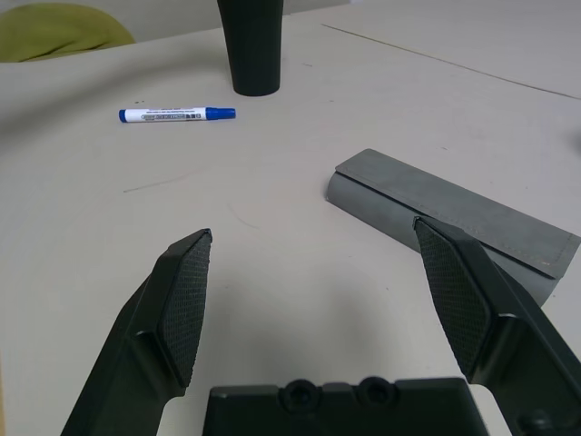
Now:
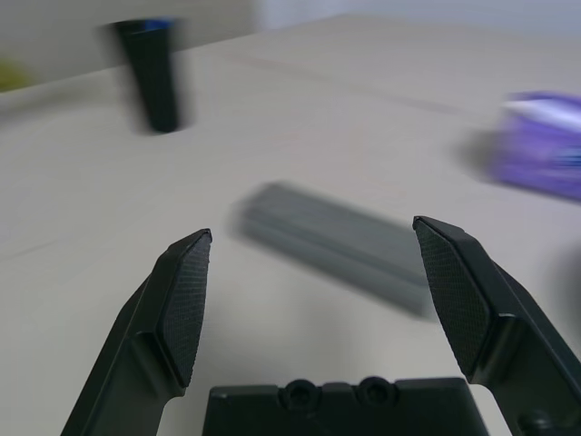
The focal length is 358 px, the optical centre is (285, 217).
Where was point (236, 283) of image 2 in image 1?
[321, 243]
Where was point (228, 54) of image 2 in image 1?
[316, 26]
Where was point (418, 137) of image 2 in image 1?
[517, 121]
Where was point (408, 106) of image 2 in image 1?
[507, 89]
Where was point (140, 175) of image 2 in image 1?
[232, 135]
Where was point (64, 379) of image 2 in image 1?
hidden
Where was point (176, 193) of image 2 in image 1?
[265, 155]
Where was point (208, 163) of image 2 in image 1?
[295, 130]
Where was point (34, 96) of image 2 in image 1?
[138, 58]
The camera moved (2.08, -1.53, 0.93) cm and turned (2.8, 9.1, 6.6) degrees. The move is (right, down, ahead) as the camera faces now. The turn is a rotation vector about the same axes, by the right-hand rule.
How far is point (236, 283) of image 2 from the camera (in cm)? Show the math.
Match in image 1: (321, 243)
Lens distortion: small
With the camera's turn undone = (321, 243) rotated by (-2.8, -9.1, -6.6) degrees = (268, 259)
Parallax in x = 268 - 236 = 32 px
Pixels from centre = 268 - 285 = -17 px
Depth = (focal length * move right - pixels from centre * move ahead) / parallax = (358 * 2.08 - (-17) * 0.93) / 32 = (744.64 - (-15.81)) / 32 = 760.45 / 32 = 23.8 cm
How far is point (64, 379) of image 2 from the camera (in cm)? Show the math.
Match in image 1: hidden, so can't triangulate
Depth by eye: about 18.5 cm
